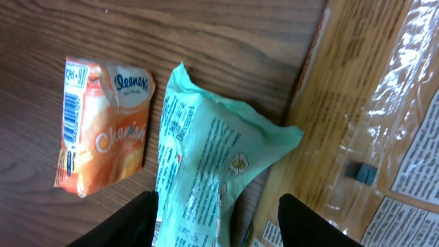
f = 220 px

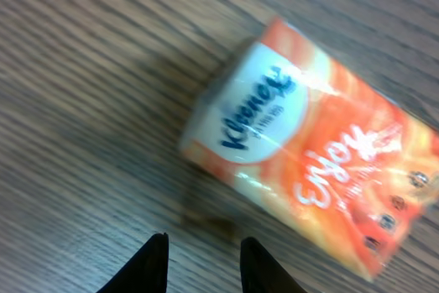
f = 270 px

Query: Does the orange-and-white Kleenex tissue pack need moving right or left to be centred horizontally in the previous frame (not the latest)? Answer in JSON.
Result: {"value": "right"}
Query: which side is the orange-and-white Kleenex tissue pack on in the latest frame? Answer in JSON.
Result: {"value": "right"}
